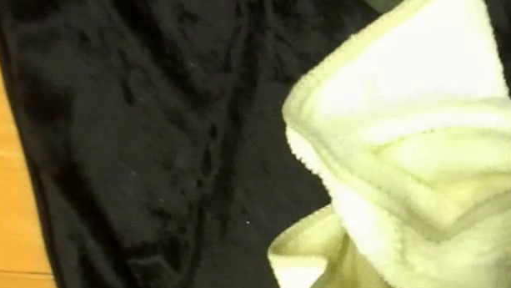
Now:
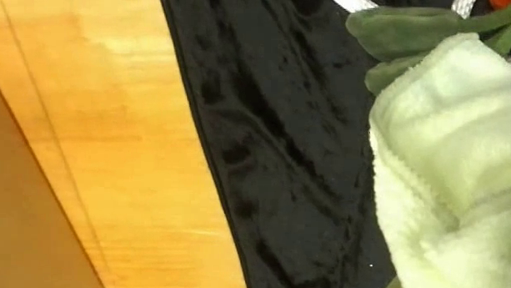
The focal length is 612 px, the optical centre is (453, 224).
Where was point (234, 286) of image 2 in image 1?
[29, 247]
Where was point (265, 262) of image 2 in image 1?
[74, 206]
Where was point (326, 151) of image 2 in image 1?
[183, 12]
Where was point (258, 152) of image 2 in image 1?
[72, 6]
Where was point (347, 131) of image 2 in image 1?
out of view
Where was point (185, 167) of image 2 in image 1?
out of view
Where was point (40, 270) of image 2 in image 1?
out of view
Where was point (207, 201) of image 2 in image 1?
out of view
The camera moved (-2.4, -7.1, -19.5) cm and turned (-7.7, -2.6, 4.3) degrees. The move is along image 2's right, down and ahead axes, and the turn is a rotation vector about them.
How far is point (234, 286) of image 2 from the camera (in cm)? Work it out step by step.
Same point in image 1: (29, 247)
Lens distortion: small
With the camera's turn undone = (29, 247) rotated by (7.7, 2.6, -4.3) degrees = (68, 195)
Parallax in x = 68 - 234 = -166 px
Pixels from centre = 68 - 453 = -385 px
Depth = (focal length * move right - pixels from centre * move ahead) / parallax = (612 * (-2.4) - (-385) * (-19.5)) / (-166) = (-1468.8 - 7507.5) / (-166) = -8976.3 / (-166) = 54.1 cm
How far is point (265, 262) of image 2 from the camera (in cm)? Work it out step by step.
Same point in image 1: (74, 206)
Lens distortion: small
With the camera's turn undone = (74, 206) rotated by (7.7, 2.6, -4.3) degrees = (105, 152)
Parallax in x = 105 - 265 = -160 px
Pixels from centre = 105 - 453 = -348 px
Depth = (focal length * move right - pixels from centre * move ahead) / parallax = (612 * (-2.4) - (-348) * (-19.5)) / (-160) = (-1468.8 - 6786) / (-160) = -8254.8 / (-160) = 51.6 cm
